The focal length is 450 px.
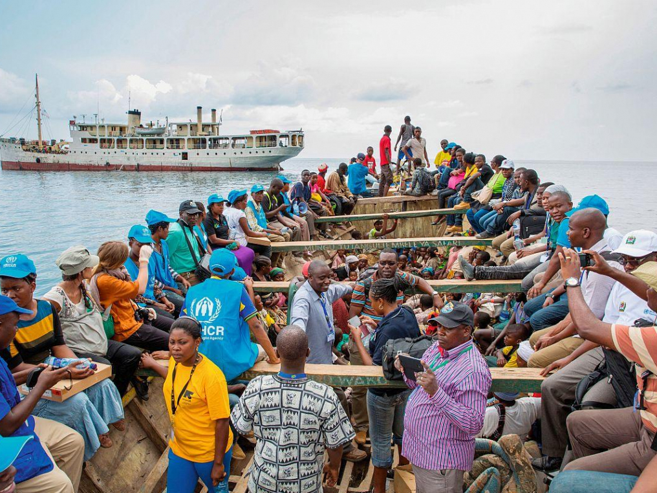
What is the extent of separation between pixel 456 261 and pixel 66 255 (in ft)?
21.9

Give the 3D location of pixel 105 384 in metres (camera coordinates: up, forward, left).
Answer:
(-1.07, 3.45, 1.74)

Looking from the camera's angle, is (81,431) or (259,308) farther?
(259,308)

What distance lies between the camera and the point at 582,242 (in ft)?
13.2

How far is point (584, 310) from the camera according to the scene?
261 centimetres

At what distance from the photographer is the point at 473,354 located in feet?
9.34

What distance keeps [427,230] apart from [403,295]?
341 inches

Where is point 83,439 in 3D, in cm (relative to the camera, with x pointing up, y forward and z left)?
(-132, 303, 168)

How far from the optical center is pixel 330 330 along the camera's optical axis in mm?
4161

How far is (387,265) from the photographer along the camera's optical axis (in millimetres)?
4059

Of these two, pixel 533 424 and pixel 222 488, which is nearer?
pixel 222 488

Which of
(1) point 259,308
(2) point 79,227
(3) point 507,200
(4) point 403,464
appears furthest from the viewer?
(2) point 79,227

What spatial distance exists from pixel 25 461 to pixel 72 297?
4.74 ft

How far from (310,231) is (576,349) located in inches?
330

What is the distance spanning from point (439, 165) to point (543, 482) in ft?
44.2

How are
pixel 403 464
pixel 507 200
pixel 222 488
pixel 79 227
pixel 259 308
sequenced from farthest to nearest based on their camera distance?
pixel 79 227 > pixel 507 200 > pixel 259 308 > pixel 403 464 > pixel 222 488

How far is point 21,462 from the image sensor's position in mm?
2393

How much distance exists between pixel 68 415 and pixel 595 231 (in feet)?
14.8

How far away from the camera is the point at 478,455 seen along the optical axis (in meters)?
3.51

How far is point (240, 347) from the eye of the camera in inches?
147

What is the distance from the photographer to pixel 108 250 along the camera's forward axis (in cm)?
389

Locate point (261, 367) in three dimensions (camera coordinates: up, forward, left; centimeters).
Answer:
(-107, 392, 59)

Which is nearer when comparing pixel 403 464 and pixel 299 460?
pixel 299 460
